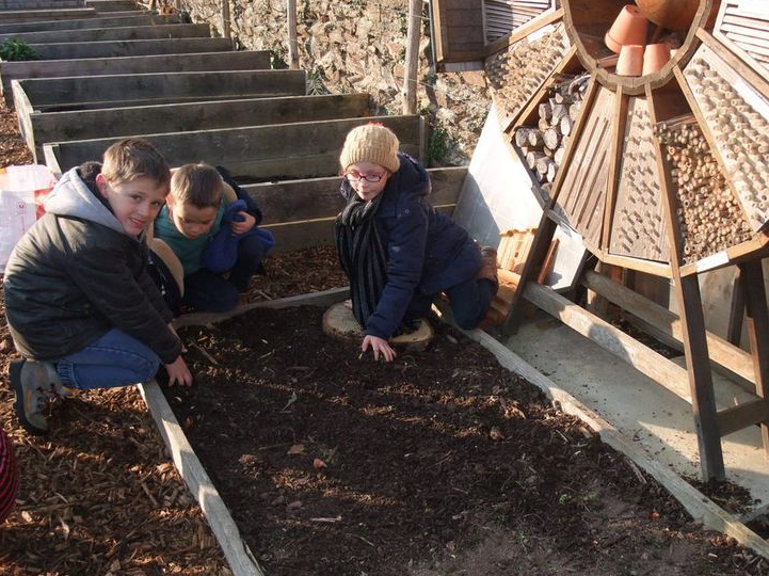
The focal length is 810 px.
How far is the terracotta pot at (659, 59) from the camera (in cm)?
315.4
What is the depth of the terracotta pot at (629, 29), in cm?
327.7
